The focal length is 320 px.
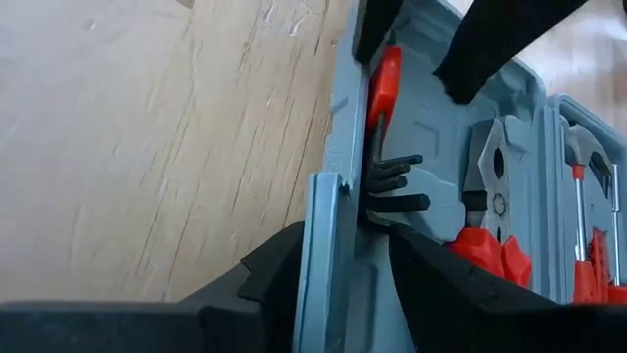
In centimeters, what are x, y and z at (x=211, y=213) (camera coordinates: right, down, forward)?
(-3.0, 1.0, 8.9)

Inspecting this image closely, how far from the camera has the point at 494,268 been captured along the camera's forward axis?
0.123 m

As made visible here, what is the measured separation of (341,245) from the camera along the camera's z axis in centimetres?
8.0

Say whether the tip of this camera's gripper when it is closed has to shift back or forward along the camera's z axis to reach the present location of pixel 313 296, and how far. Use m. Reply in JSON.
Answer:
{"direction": "back", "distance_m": 0.041}

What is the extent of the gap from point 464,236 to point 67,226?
12.7 cm

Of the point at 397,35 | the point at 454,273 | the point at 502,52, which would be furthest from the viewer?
the point at 397,35

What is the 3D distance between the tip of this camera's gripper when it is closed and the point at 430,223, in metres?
0.032

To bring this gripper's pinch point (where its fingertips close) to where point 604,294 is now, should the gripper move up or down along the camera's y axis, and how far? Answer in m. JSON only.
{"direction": "down", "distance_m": 0.049}

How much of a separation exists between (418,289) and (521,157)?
0.391ft

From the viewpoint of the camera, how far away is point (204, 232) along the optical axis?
8.8cm

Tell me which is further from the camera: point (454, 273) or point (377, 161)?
point (377, 161)

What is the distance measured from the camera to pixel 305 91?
10.9cm

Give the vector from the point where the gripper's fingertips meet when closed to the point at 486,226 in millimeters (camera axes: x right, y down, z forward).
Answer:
(59, 0, 18)

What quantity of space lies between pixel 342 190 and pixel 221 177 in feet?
0.116

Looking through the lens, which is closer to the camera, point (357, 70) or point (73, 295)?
point (73, 295)

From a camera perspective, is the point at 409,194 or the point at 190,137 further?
the point at 409,194

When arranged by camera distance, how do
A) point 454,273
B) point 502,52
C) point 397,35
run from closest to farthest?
point 454,273
point 502,52
point 397,35

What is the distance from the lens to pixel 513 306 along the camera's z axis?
54 millimetres

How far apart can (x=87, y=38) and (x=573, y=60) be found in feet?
1.033

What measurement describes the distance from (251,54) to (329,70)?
1.18 inches

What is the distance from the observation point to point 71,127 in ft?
0.243

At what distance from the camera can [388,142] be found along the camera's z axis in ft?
0.398

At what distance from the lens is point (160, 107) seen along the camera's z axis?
0.085 metres

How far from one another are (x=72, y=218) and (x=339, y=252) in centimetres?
6.3

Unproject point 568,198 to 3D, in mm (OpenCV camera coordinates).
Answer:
(145, 11, 180)

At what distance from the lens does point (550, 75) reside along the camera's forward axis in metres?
0.222

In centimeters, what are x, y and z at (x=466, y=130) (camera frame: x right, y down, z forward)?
(7.0, -2.3, 14.7)
